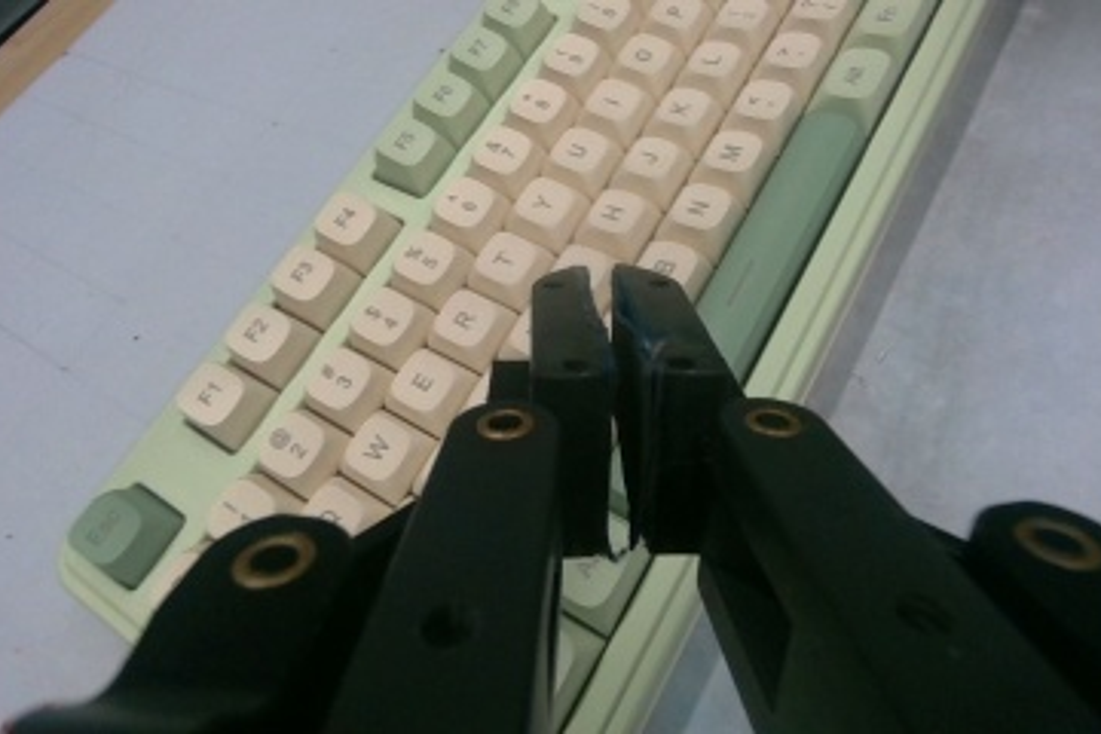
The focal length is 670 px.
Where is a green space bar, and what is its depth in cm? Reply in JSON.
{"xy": [784, 221], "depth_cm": 16.0}
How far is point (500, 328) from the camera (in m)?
0.165
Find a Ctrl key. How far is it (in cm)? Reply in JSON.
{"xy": [126, 527], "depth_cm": 15.3}
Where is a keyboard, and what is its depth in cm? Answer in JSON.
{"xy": [680, 136], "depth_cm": 17.8}
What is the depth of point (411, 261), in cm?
17.1
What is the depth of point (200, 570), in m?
0.060
